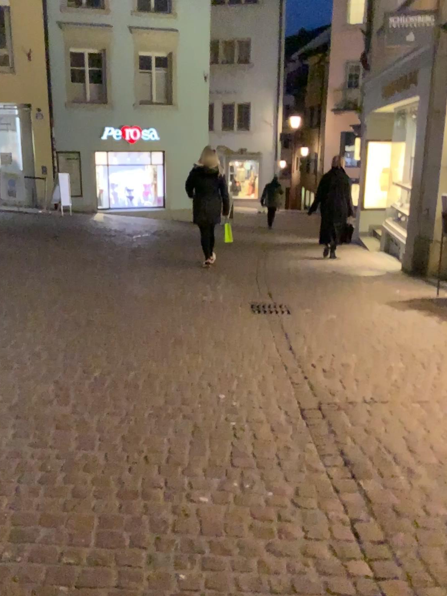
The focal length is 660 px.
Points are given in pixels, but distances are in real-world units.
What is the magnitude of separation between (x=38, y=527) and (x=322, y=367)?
7.89 ft

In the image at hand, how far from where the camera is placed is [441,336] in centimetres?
502

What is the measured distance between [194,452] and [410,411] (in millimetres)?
1269

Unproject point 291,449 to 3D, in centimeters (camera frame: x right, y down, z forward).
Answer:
(32, 71, 308)

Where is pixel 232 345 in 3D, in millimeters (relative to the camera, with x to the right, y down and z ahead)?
(62, 345, 4718)

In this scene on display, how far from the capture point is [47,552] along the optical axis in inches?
84.4

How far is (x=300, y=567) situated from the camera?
7.14ft

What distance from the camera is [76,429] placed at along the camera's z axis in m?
3.12

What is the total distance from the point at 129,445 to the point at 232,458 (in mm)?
479

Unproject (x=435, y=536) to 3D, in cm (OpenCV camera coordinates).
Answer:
(77, 87, 239)

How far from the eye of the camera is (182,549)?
87.8 inches

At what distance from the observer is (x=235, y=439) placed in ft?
10.3

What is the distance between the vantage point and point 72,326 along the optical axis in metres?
4.92

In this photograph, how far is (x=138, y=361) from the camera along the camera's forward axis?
4.23 m

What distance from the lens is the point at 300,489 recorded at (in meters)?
2.71
